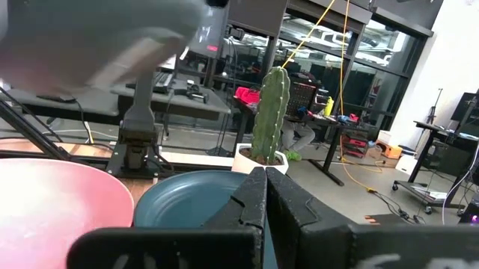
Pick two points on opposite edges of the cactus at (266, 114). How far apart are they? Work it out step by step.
Physical span ~ 5.8 cm
Edges: (257, 112), (282, 118)
Span in pixels = sqrt((282 - 257)**2 + (118 - 112)**2) = 26 px
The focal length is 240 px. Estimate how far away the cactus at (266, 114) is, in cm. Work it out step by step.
Distance = focal length * physical span / span in pixels = 240 * 5.8 / 26 = 53.5 cm
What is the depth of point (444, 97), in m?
4.36
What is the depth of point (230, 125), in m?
3.50
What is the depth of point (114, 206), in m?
0.24
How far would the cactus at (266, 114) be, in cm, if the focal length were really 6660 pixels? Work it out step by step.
Distance = focal length * physical span / span in pixels = 6660 * 5.8 / 26 = 1485.7 cm
